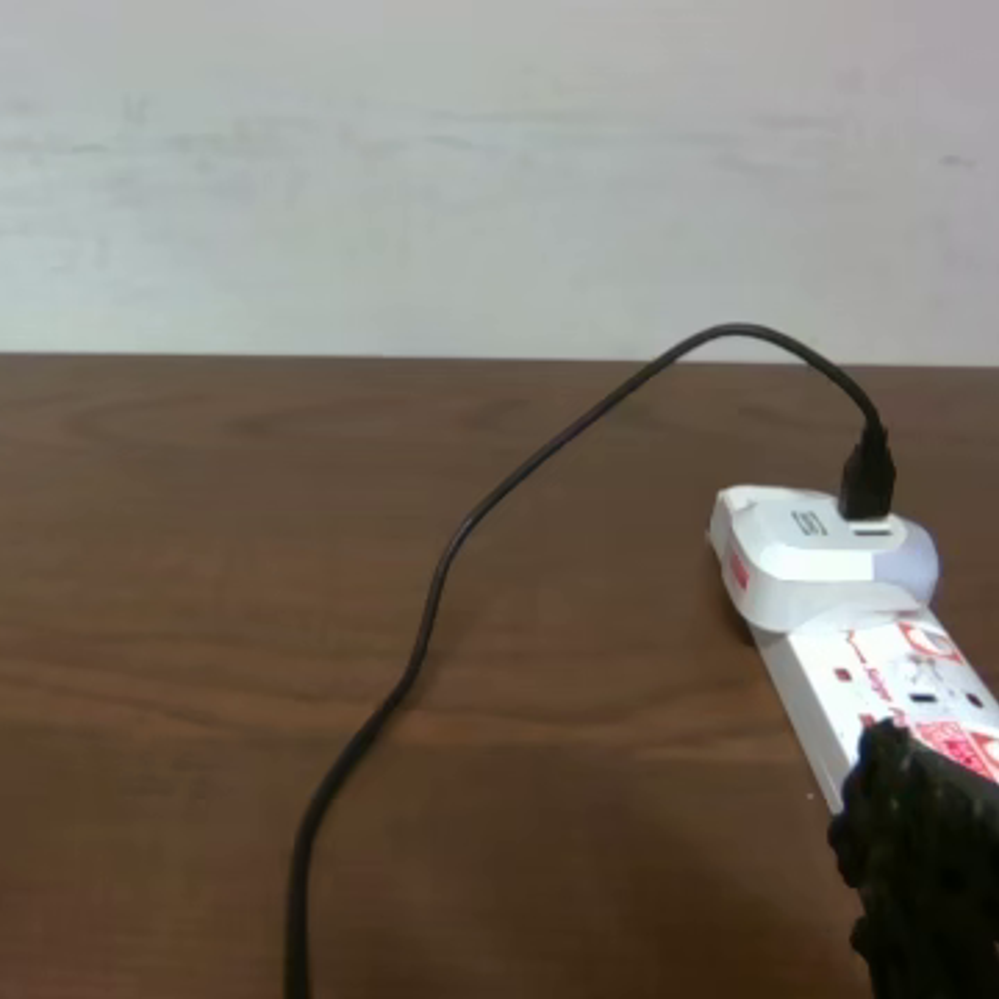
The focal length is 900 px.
(1) Would tapping the black plug from the right move it closer to the middle of the image?
Solution: Yes
(2) Within the frame, could more equal-width items be lined up side by side to the right of the black plug than to its left?
Solution: No
